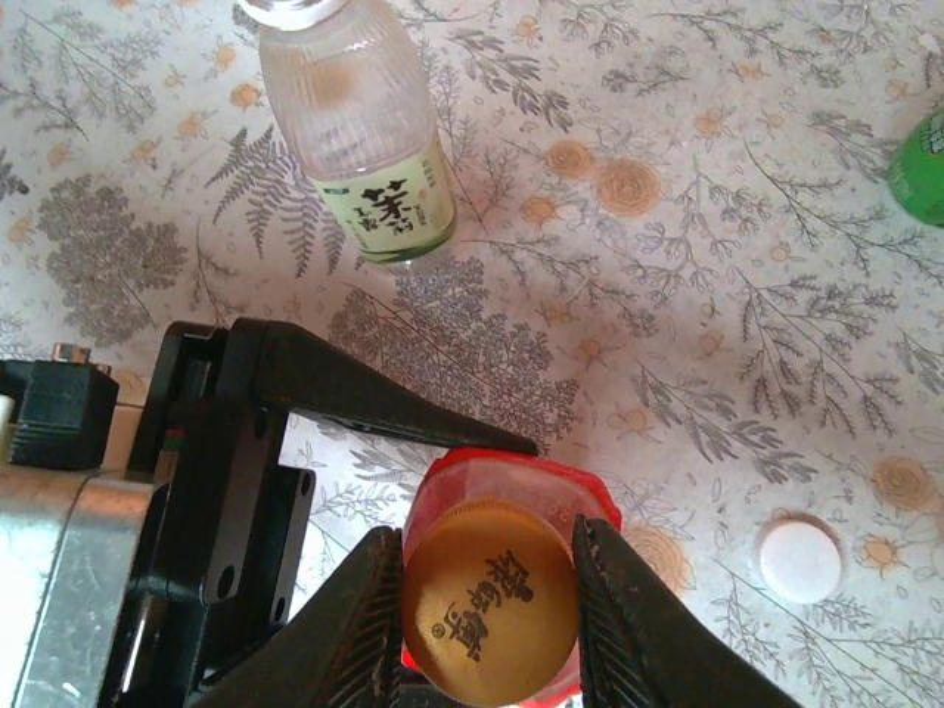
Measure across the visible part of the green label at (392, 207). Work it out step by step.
Physical size ~ 5.3 cm
Opposite edges: (342, 225), (448, 188)
Size in pixels = sqrt((448 - 342)**2 + (225 - 188)**2) = 112 px
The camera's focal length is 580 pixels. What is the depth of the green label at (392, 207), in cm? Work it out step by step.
Depth = focal length * physical size / size in pixels = 580 * 5.3 / 112 = 27.4 cm
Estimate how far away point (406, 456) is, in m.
0.32
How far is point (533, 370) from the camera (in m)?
0.33
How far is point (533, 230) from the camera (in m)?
0.35
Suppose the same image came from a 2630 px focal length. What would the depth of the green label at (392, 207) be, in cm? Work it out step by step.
Depth = focal length * physical size / size in pixels = 2630 * 5.3 / 112 = 124.5 cm
